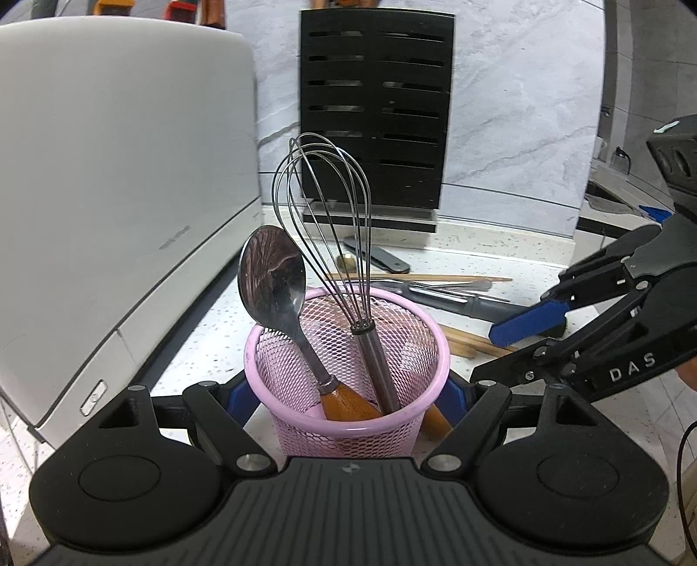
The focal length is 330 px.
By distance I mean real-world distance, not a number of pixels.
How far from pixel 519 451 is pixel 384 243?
336 millimetres

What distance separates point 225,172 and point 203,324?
14.3 centimetres

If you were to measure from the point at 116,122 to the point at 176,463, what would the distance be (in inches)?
7.33

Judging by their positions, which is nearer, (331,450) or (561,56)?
(331,450)

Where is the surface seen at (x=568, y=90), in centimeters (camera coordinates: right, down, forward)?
(24.3, -22.5, 24.8)

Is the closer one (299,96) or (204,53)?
(204,53)

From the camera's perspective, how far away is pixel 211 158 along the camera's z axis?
24.8 cm

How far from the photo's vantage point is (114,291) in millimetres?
160

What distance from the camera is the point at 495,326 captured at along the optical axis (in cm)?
23.9

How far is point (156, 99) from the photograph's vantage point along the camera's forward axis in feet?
0.52

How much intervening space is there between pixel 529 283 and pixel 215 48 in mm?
399

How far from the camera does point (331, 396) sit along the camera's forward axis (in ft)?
0.55

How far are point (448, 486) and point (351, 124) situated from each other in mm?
306

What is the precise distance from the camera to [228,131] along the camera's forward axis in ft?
0.87

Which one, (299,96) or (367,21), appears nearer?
(367,21)

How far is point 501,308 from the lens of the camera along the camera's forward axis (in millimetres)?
269

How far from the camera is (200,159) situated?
0.761 ft

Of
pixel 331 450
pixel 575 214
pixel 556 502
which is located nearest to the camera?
pixel 556 502

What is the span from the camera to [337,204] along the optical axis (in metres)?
0.35

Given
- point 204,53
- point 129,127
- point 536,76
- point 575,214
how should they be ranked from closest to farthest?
point 129,127 < point 204,53 < point 536,76 < point 575,214

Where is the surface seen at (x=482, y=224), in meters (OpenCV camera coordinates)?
(0.158, -0.081, 0.361)

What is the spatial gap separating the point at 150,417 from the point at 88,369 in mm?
121

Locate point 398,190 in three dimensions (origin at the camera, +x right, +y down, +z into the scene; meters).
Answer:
(0.048, -0.102, 0.315)
